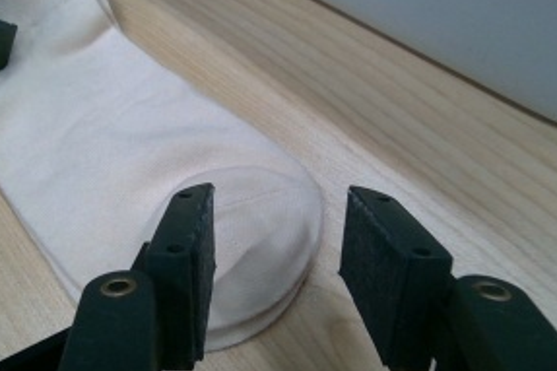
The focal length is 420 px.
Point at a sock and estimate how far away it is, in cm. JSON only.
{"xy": [94, 133], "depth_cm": 15.4}
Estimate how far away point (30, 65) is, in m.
0.177
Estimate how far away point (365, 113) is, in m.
0.149
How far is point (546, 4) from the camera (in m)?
0.108
